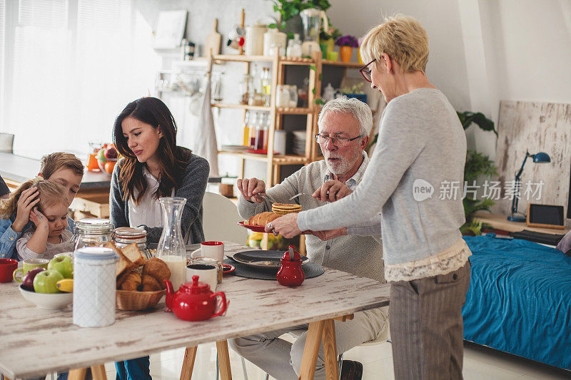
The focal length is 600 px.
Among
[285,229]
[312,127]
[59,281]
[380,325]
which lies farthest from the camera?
[312,127]

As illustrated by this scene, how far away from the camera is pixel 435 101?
167cm

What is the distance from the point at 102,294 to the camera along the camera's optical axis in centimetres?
146

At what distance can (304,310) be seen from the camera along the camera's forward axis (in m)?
1.72

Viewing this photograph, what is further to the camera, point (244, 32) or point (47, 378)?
point (244, 32)

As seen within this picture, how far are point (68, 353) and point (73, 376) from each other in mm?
292

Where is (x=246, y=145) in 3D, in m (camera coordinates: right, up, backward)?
(-0.35, 0.41, -5.43)

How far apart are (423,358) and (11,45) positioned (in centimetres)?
694

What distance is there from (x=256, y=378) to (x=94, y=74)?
5623 mm

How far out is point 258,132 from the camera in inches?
207

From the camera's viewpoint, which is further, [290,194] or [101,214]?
[101,214]

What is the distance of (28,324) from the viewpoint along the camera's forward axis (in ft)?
4.84

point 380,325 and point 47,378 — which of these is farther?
point 47,378

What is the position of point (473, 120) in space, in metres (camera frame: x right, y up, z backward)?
(1.77, 0.65, -5.64)

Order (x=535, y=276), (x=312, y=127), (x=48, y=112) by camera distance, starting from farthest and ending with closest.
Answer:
(x=48, y=112) → (x=312, y=127) → (x=535, y=276)

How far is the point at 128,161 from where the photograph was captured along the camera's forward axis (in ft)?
8.77

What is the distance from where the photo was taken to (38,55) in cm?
732

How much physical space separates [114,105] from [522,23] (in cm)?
505

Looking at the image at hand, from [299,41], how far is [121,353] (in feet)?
13.5

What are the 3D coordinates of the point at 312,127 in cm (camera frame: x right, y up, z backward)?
(23, 53, -512)

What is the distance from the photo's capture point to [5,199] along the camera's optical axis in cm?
212

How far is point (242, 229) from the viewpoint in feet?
10.1

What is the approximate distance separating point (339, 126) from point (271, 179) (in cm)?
258
